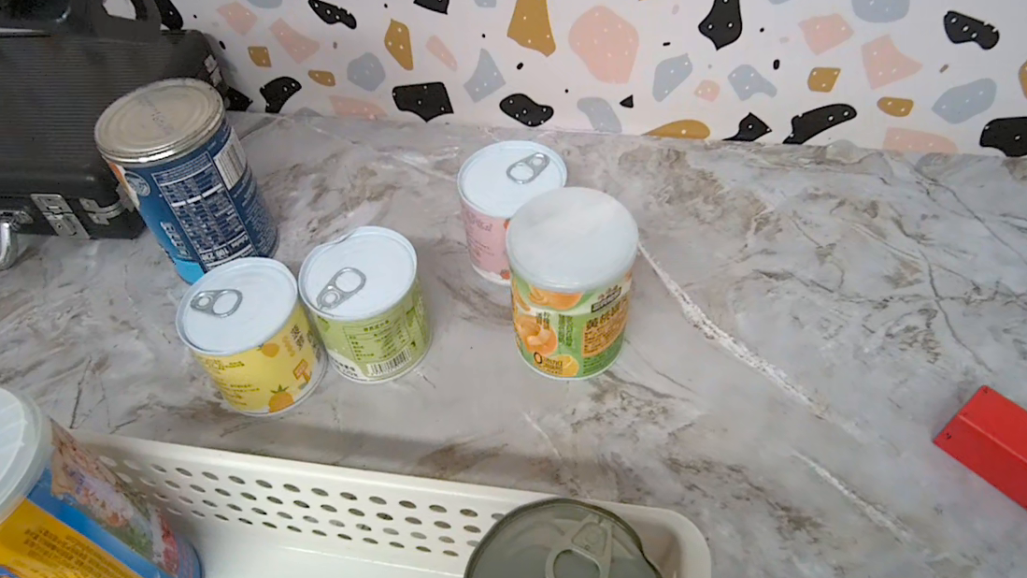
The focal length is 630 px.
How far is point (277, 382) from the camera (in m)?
0.396
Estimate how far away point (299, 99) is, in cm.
63.1
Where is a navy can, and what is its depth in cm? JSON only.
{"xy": [169, 144], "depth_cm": 40.4}
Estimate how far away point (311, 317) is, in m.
0.410
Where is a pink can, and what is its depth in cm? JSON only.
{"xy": [512, 171], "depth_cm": 43.7}
